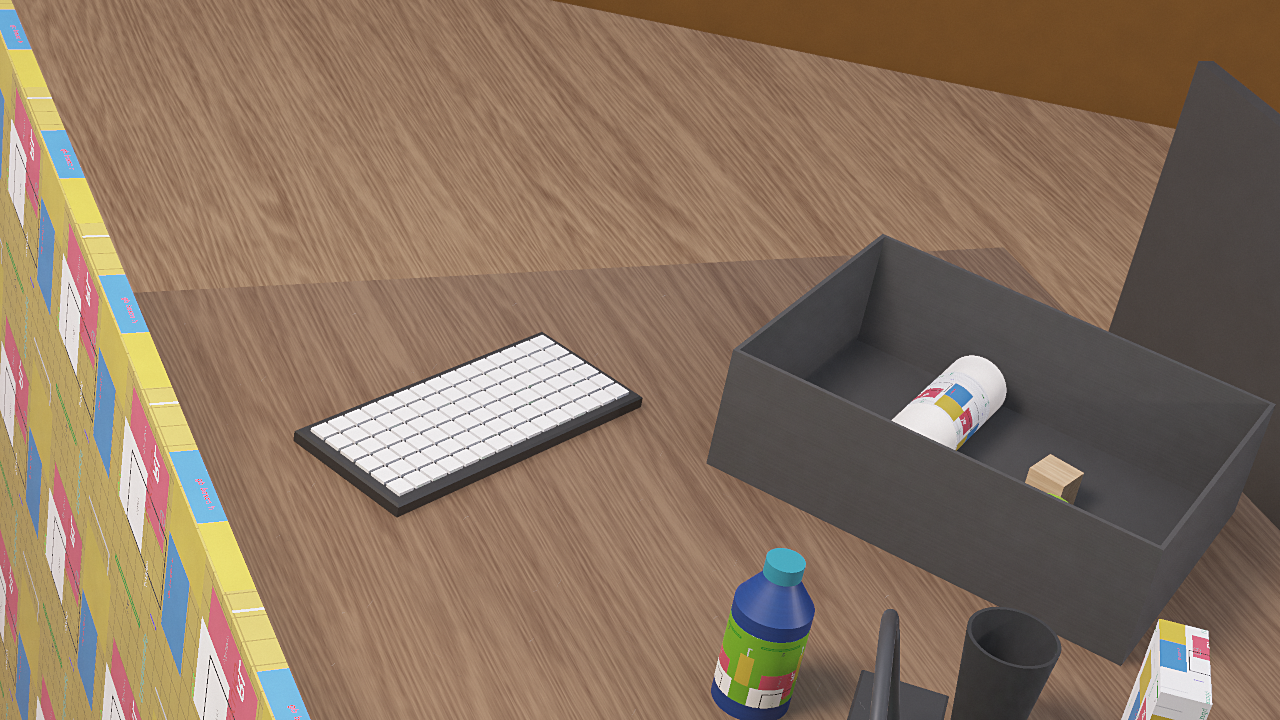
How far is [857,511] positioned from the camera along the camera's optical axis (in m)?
2.008

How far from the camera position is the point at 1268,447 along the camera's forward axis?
244.3cm

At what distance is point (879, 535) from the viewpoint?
2.005 m

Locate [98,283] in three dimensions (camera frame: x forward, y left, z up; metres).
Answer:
(1.591, 0.367, 0.052)

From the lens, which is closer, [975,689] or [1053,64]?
[975,689]

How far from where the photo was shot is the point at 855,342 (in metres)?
2.295

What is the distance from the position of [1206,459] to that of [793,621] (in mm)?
587

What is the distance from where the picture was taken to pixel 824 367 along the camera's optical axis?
2244 millimetres

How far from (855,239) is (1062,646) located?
2.270 metres

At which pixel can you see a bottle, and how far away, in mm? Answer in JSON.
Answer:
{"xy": [764, 640], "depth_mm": 1744}

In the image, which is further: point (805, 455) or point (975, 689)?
point (805, 455)

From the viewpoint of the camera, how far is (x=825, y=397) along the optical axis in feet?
6.496

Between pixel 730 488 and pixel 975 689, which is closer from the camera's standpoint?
pixel 975 689

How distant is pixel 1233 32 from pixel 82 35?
2.254 m

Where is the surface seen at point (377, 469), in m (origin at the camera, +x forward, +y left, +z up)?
(1.952, 0.218, -0.091)

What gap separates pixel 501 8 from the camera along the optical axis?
4.737 metres

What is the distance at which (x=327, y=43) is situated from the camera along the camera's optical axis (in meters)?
4.454

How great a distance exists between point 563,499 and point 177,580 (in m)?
0.594
